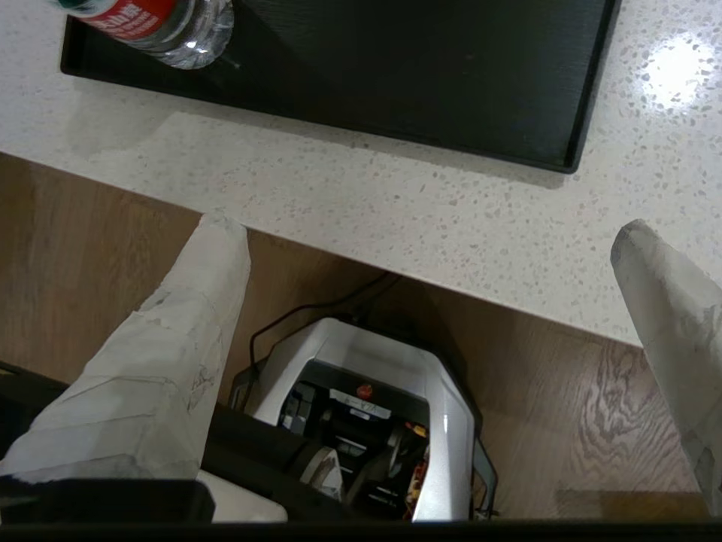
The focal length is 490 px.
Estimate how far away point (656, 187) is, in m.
0.270
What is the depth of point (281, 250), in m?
1.247
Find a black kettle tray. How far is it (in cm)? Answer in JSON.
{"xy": [465, 76], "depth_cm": 28.4}
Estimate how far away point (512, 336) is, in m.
1.118
